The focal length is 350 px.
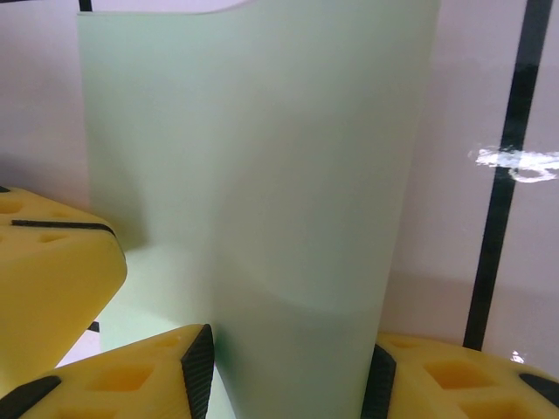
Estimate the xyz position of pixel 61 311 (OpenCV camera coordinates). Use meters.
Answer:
(-0.048, 0.022, 0.075)

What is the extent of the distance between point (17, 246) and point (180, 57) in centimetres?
5.3

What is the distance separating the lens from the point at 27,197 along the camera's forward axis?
94 millimetres

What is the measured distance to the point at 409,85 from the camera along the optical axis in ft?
0.201

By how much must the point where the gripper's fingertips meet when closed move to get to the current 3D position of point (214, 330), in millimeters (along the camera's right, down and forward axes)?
(-20, -3, 0)

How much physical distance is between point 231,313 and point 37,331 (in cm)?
4.1

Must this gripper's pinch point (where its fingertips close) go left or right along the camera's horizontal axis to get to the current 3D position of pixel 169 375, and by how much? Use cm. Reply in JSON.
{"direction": "left", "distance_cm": 2.3}

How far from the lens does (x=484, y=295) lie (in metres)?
0.069

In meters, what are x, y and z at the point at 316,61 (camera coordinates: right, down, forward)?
(0.007, -0.028, 0.063)

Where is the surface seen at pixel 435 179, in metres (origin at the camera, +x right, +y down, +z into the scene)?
(0.030, -0.006, 0.066)

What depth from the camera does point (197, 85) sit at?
0.246 ft

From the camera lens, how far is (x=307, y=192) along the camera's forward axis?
0.070m

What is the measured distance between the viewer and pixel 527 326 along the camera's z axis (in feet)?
0.222

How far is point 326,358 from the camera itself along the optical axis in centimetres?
7.8

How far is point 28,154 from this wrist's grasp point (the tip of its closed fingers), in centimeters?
8.8

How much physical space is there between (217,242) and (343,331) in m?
0.037

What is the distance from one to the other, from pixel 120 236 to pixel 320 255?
6.0 cm

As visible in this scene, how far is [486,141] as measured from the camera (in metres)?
0.062

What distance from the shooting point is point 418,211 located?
68 mm

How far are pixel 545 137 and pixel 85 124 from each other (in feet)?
0.329

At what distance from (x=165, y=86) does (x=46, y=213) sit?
0.045 metres

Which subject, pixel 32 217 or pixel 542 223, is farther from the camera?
pixel 32 217

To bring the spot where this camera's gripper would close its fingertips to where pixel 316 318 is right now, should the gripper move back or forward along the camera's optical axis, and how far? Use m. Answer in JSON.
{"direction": "back", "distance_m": 0.018}
